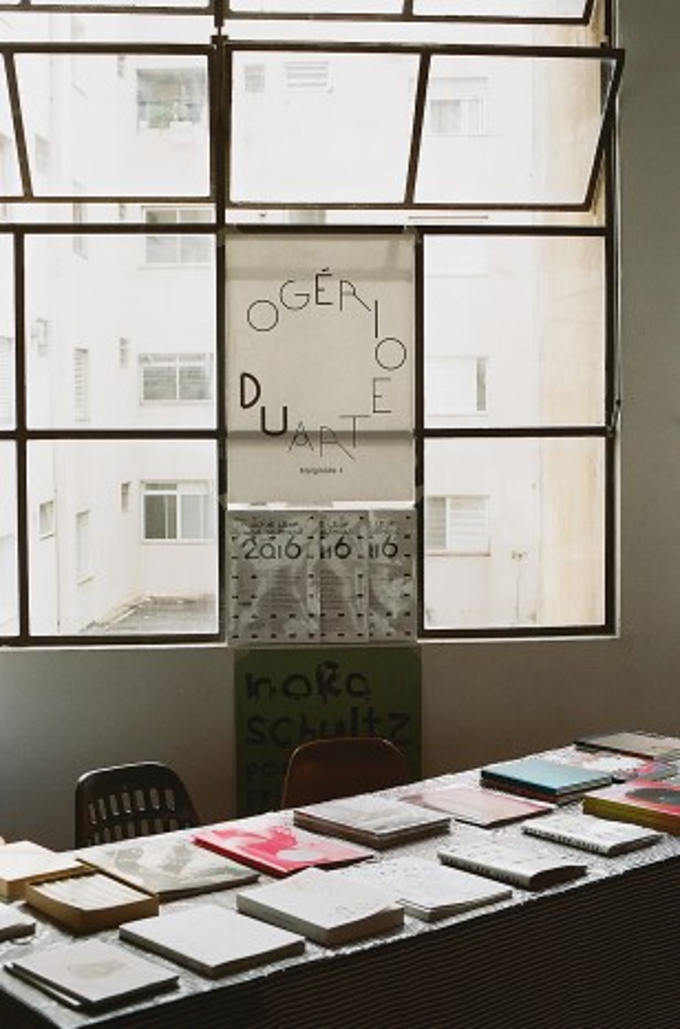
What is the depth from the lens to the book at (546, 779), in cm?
331.8
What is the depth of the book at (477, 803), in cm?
316.4
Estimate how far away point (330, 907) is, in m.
2.414
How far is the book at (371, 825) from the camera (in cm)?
299.8
